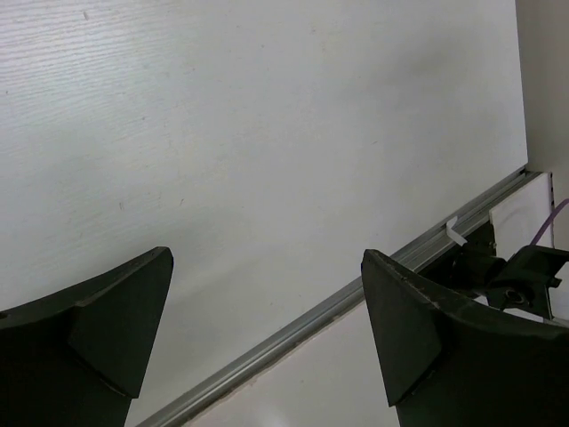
Query: Distance of the spot at pixel (181, 334) relative to the spot at pixel (257, 23)?
[A] 31.2 centimeters
[B] 15.2 centimeters
Result: [A]
Query: Depth comparison between the aluminium rail seen at (356, 302) and the spot at pixel (257, 23): which is farther?
[A] the spot at pixel (257, 23)
[B] the aluminium rail seen at (356, 302)
Result: [B]
Query: What's the depth to the spot at pixel (37, 140)?
[A] 165.9 centimeters
[B] 26.4 centimeters
[C] 89.9 centimeters
[D] 48.7 centimeters
Result: [B]
Query: Say the depth of the spot at pixel (404, 341).
[A] 3.4 centimeters
[B] 10.0 centimeters
[C] 2.0 centimeters
[D] 5.8 centimeters
Result: [B]
Query: From where this photo was taken, how far away is the spot at pixel (362, 326)?
[A] 130.6 centimeters
[B] 219.3 centimeters
[C] 46.4 centimeters
[D] 77.8 centimeters
Result: [C]
Query: What's the range from the camera to the spot at pixel (140, 309)?
[A] 11.9 centimeters
[B] 96.3 centimeters
[C] 23.8 centimeters
[D] 47.9 centimeters
Result: [A]
Query: How far away does the spot at pixel (534, 276) sit from the point where this was shot?
[A] 57.6 centimeters
[B] 40.6 centimeters
Result: [B]
Query: What's the distance from my viewpoint to the spot at pixel (181, 334)?
[A] 34.5 centimeters
[B] 17.2 centimeters
[C] 24.4 centimeters
Result: [A]
